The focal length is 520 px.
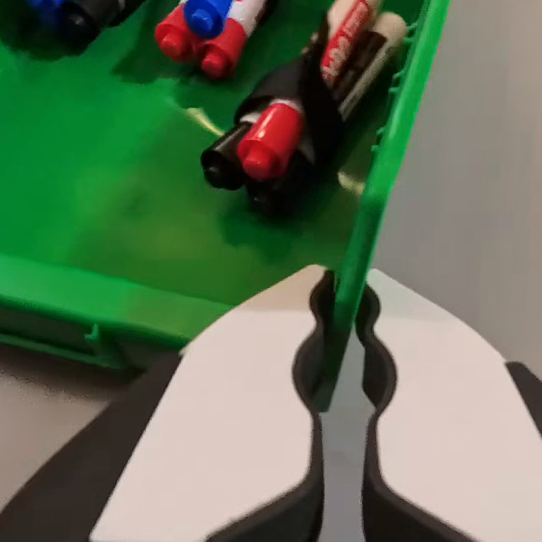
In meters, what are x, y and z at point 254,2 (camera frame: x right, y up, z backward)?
(-0.004, 0.122, -0.250)

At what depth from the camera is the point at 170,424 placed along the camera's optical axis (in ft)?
0.27

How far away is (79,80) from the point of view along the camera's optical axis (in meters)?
0.26

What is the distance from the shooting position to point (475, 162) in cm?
23.0

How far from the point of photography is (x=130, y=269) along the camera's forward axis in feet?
0.68

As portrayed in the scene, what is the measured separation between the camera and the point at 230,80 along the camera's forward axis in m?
0.26

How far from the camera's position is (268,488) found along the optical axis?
0.07 m

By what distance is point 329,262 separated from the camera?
200mm

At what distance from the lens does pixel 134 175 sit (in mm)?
231

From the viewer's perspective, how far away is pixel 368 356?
10.0 cm
